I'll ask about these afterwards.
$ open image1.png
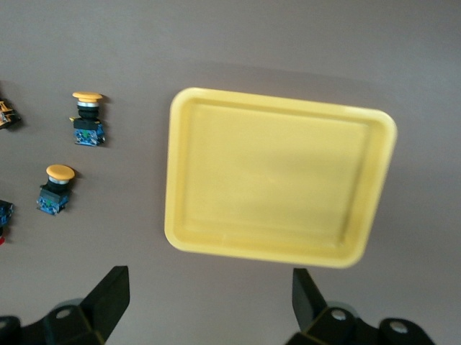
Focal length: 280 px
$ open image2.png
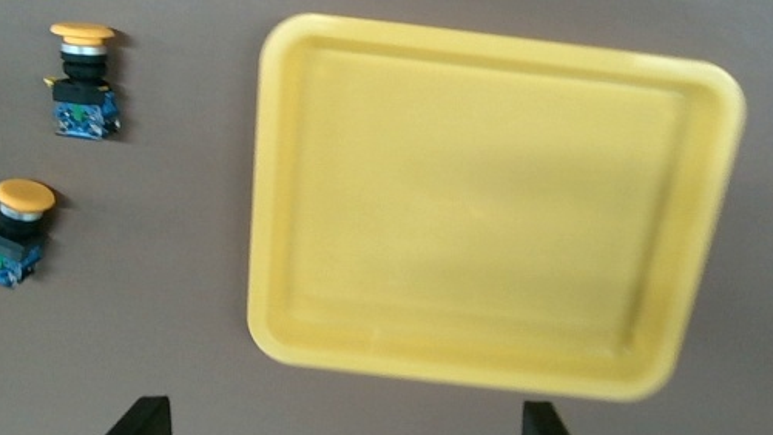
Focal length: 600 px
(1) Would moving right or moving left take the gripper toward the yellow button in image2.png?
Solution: Left.
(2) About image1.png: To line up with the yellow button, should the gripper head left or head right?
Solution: Left.
